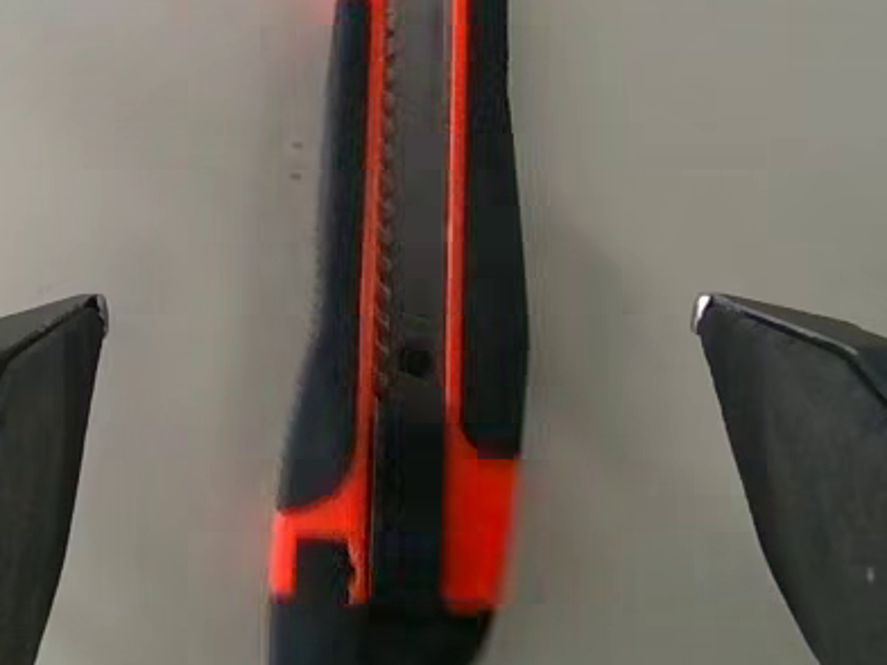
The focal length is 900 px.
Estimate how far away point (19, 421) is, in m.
0.075
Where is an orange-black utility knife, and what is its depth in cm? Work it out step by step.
Location: (401, 464)
Edges: (321, 258), (523, 282)
Size in the image = sqrt((523 - 321)^2 + (282 - 258)^2) = 203 px
True size: about 2.9 cm
Distance = focal length * true size / size in the image = 900 * 2.9 / 203 = 12.9 cm
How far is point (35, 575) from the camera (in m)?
0.078
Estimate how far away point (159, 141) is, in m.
0.141
